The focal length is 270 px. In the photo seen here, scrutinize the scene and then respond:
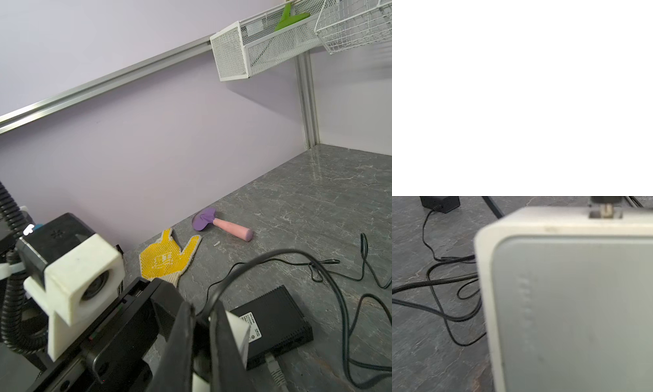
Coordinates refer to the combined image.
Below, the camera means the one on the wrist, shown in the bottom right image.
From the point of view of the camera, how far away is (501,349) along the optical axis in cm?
7.2

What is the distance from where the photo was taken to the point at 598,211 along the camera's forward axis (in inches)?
2.48

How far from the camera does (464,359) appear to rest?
312 mm

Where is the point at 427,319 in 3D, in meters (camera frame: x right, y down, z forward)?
(-0.095, 0.021, 0.355)

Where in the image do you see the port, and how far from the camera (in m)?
(606, 211), 0.059 m

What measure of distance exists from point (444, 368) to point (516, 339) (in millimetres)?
253

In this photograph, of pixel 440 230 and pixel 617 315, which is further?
pixel 440 230

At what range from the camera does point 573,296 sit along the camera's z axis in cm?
6.1

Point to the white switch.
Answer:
(624, 337)

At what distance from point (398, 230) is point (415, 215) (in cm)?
4.5

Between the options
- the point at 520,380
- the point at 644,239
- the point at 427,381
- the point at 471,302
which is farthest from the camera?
the point at 471,302

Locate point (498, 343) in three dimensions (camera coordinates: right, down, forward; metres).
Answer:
(-0.004, 0.010, 0.071)

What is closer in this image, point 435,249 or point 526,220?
point 526,220

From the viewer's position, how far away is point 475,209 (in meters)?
0.534

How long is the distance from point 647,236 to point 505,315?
37 millimetres

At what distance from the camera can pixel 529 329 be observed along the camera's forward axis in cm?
6.8

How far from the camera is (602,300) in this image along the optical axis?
0.059 m

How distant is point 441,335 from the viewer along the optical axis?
33.7cm

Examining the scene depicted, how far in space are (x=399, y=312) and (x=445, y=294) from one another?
45 millimetres
